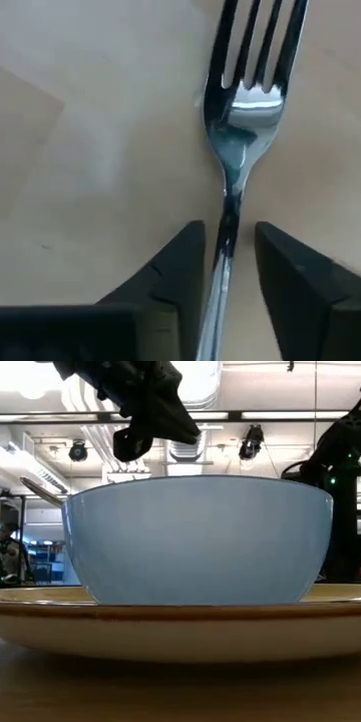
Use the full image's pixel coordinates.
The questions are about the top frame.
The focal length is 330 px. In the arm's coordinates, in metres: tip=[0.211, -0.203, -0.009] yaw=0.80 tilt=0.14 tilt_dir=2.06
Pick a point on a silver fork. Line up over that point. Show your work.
Silver fork: at (244, 110)
Going straight down, the gripper lands at: (236, 232)
Error right in the image ≈ 0.001 m
Error up in the image ≈ 0.040 m
Image right, in the arm's axes = (cos(yaw), sin(yaw)) = (cos(0.80), sin(0.80)) = (0.697, 0.717)
Image up, in the arm's axes = (-sin(yaw), cos(yaw)) = (-0.717, 0.697)
Move = error right * image right + error up * image up = 0.001 * (0.697, 0.717) + 0.040 * (-0.717, 0.697) = (-0.028, 0.029) m
New position = tip + move = (0.211, -0.203) + (-0.028, 0.029) = (0.183, -0.174) m
Distance to move = sqrt((-0.028)^2 + 0.029^2) = 0.040 m
Lined up already (within 0.02 m)? 0.040 >= 0.02, so no
